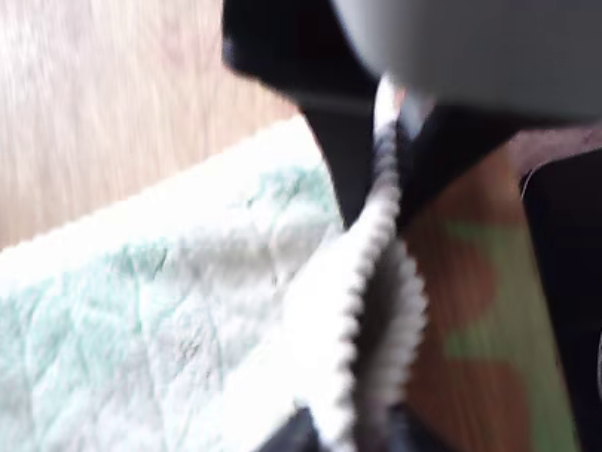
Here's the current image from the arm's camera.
Tell me the distance from the viewpoint to point x=118, y=408. Answer: 20.3 centimeters
Compared with the tea towel at x=97, y=378, is the wooden table at x=23, y=81 closer to the camera? Answer: no
Can you tell how far point x=402, y=191 is from the camera? Answer: 16.7 centimeters
